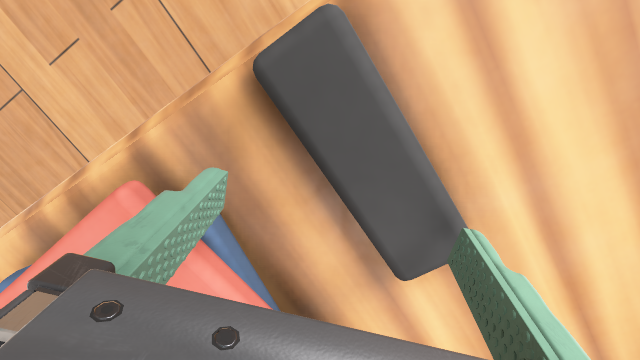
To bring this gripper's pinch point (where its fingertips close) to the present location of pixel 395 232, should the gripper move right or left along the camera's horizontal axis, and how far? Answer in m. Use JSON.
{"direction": "right", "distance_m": 0.031}

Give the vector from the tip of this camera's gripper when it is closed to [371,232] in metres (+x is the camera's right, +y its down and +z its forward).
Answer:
(0.018, 0.011, 0.022)

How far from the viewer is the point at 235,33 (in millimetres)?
851

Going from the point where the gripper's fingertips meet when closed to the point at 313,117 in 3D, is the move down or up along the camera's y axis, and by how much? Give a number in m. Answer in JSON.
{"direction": "up", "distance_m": 0.047}

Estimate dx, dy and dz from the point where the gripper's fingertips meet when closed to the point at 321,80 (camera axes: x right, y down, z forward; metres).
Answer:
(-0.009, -0.063, -0.007)

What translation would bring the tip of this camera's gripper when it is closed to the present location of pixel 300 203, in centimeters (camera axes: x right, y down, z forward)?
(-2.2, -0.4, 3.7)

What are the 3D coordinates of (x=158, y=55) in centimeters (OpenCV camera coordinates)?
(-45.0, -34.7, 88.7)

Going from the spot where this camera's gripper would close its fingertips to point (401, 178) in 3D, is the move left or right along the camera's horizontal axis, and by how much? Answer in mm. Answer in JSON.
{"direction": "right", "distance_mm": 31}

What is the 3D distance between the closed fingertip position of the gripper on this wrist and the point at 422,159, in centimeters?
4.9

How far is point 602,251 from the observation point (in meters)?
0.187

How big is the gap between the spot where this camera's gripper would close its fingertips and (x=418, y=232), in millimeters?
48

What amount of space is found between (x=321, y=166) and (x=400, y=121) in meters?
0.044

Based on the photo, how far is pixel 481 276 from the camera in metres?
0.123

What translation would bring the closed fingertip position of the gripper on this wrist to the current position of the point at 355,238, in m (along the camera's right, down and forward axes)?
(0.012, 0.018, 0.044)

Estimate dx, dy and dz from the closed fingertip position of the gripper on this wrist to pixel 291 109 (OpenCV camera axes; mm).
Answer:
(-23, -51, -1)

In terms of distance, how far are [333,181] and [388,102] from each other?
4.7 cm

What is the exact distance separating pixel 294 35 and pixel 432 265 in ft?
0.455

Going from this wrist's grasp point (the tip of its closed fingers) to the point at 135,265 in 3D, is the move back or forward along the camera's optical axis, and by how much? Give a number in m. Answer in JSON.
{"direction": "back", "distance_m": 0.069}

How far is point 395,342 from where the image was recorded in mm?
62

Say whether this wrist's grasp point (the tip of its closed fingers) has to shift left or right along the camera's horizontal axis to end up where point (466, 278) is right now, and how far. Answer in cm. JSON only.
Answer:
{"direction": "right", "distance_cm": 5.1}
